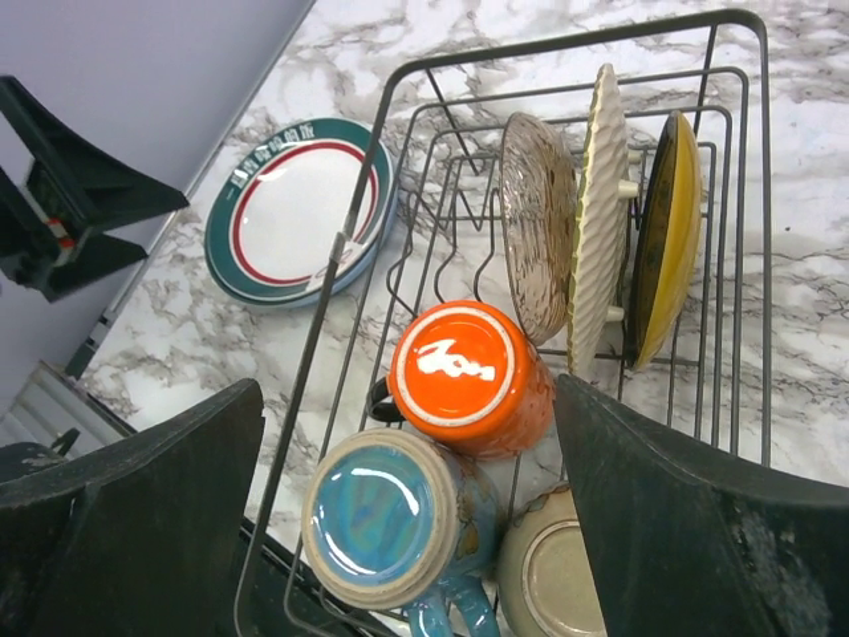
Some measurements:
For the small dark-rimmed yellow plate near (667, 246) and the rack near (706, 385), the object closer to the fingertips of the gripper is the small dark-rimmed yellow plate.
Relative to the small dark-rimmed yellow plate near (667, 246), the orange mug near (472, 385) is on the left in the image.
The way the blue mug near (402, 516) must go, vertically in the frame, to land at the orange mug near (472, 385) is up.
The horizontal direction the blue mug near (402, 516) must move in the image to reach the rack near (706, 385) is right.
